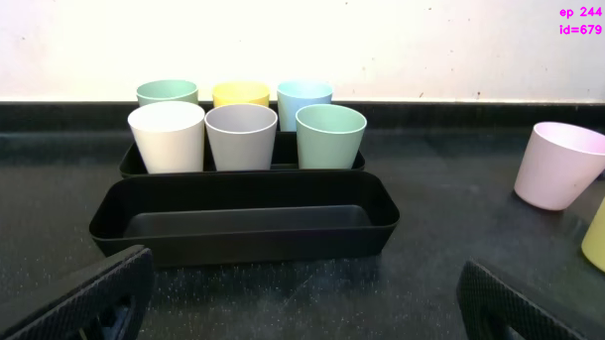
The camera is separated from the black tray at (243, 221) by 322 millimetres.
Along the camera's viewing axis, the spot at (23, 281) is 247 millimetres out.
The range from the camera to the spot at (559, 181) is 358 millimetres.
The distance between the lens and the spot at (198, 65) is 443 millimetres.
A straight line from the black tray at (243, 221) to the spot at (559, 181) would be 344 millimetres long.
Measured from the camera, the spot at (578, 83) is 562 millimetres away.
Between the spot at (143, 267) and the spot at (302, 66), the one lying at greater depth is the spot at (302, 66).
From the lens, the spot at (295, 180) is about 326 millimetres away.
